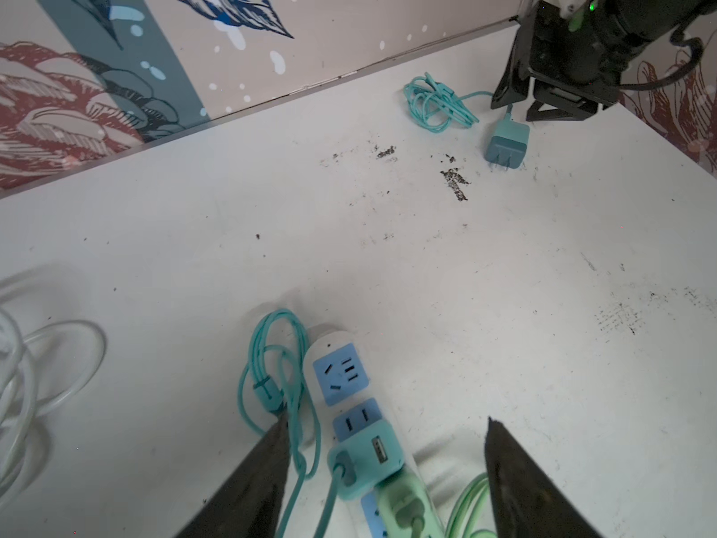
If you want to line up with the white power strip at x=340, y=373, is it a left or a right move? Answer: left
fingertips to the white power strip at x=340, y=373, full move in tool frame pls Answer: 3.2 cm left, 8.7 cm down, 11.0 cm forward
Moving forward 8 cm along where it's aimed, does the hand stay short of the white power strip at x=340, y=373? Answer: yes
